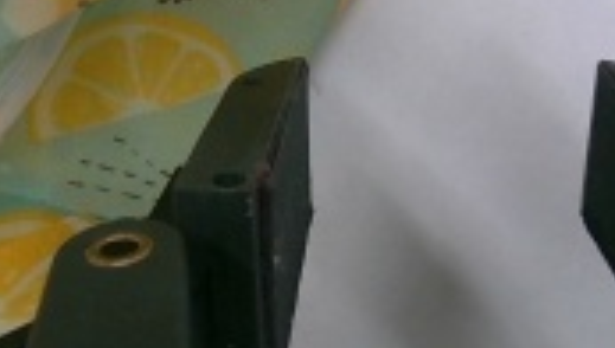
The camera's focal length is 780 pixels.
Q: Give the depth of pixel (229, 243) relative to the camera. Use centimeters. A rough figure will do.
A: 7 centimeters
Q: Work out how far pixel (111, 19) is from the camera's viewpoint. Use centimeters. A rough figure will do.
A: 13 centimeters
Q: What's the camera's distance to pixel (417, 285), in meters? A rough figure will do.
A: 0.13 meters
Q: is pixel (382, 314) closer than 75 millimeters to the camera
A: no
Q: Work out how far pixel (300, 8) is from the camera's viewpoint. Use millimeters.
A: 138 millimeters
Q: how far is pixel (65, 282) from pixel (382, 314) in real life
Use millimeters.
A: 74 millimeters
